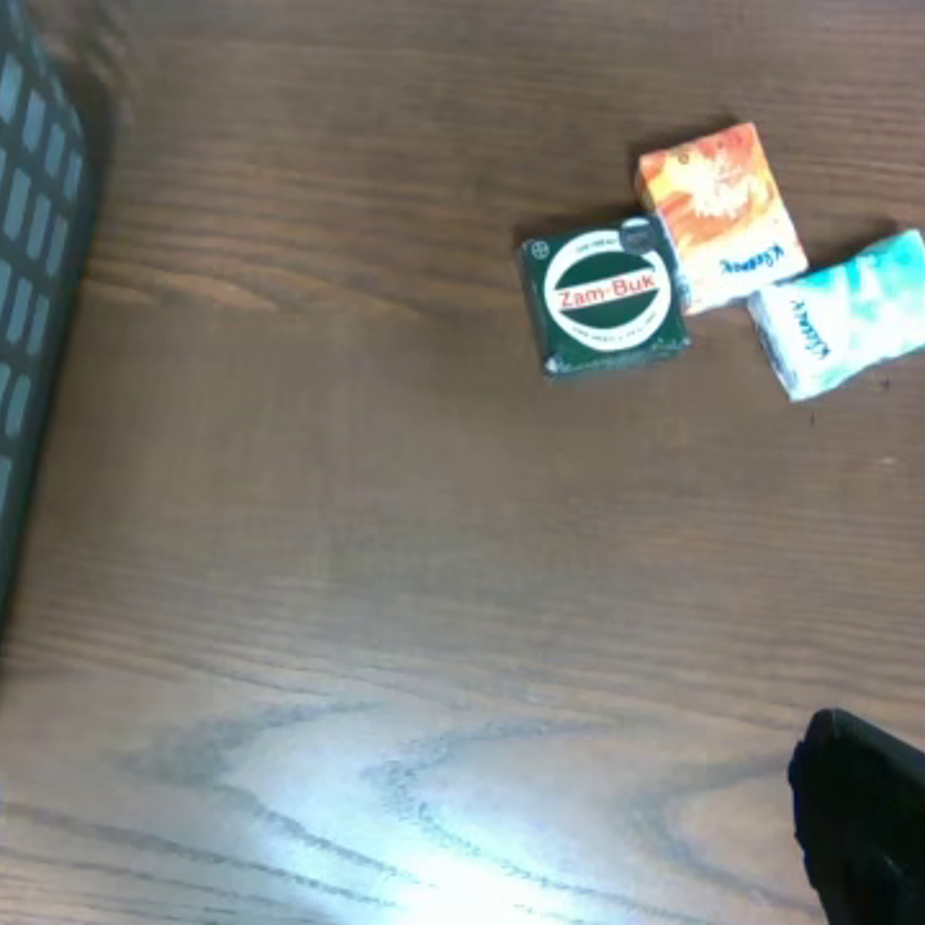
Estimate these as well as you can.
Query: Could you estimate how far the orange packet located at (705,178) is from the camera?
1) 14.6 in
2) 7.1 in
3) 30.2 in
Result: 1
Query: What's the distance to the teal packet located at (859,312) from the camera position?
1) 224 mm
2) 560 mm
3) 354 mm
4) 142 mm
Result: 3
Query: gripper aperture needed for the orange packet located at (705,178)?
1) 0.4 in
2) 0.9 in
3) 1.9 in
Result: 3
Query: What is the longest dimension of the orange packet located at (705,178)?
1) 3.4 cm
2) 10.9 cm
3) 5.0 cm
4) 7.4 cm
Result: 4
